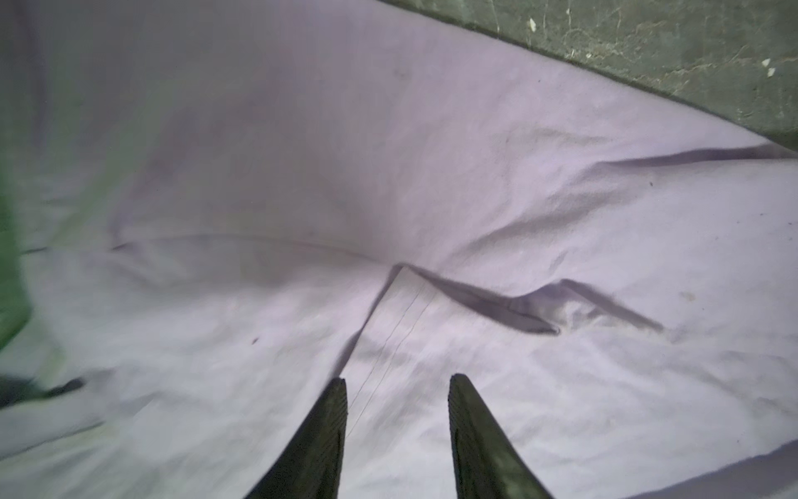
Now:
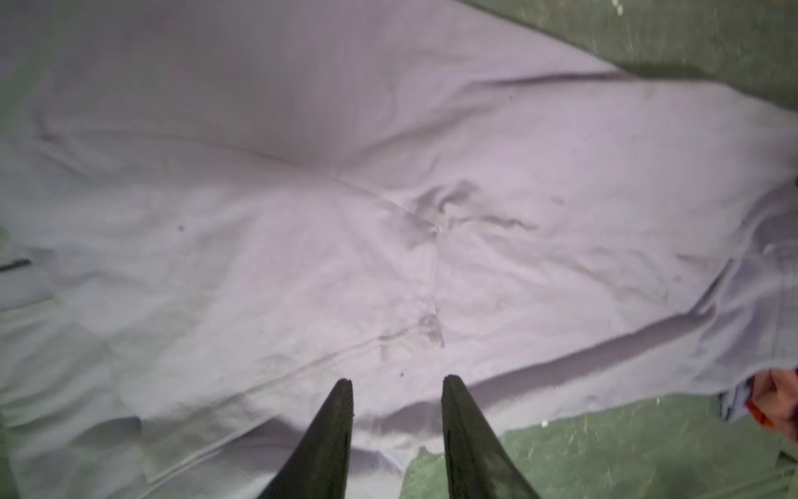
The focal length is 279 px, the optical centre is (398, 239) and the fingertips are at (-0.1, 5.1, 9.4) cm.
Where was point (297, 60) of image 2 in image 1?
[404, 148]
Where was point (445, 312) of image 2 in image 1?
[545, 432]
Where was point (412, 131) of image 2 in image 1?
[527, 222]
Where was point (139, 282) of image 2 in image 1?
[201, 403]
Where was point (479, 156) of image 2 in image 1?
[606, 249]
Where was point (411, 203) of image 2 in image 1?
[517, 305]
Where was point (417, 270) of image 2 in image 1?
[516, 384]
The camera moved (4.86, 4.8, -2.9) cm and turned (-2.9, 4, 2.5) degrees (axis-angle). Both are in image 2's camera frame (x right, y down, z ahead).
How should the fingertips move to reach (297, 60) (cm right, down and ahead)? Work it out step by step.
Same point in image 1: (404, 148)
Lens distortion: small
Without the rotation = (404, 148) rotated by (2.9, -4, -2.5) degrees = (380, 132)
Parallax in x = 380 − 297 = 83 px
Pixels from centre = 380 − 398 = -18 px
Depth = (focal length × move right − pixels from centre × move ahead) / parallax = (279 × 4.86 − (-18) × (-2.9)) / 83 = (1355.94 − 52.2) / 83 = 1303.74 / 83 = 15.7 cm
Right of the camera ≈ -5.7 cm
Down from the camera ≈ -9.3 cm
From the fingertips = (right, down, depth) − fingertips = (-5.7, -9.3, 15.7) − (-0.1, 5.1, 9.4) = (-5.6, -14.4, 6.3) cm
Between the fingers? no
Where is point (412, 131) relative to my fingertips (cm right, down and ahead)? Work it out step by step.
Same point in image 1: (527, 222)
Lens distortion: small
Without the rotation = (527, 222) rotated by (2.9, -4, -2.5) degrees = (503, 203)
Parallax in x = 503 − 412 = 91 px
Pixels from centre = 503 − 398 = 105 px
Depth = (focal length × move right − pixels from centre × move ahead) / parallax = (279 × 4.86 − 105 × (-2.9)) / 91 = (1355.94 − (-304.5)) / 91 = 1660.44 / 91 = 18.2 cm
Right of the camera ≈ 0.9 cm
Down from the camera ≈ -6.6 cm
From the fingertips = (right, down, depth) − fingertips = (0.9, -6.6, 18.2) − (-0.1, 5.1, 9.4) = (1.0, -11.7, 8.8) cm
Between the fingers? no
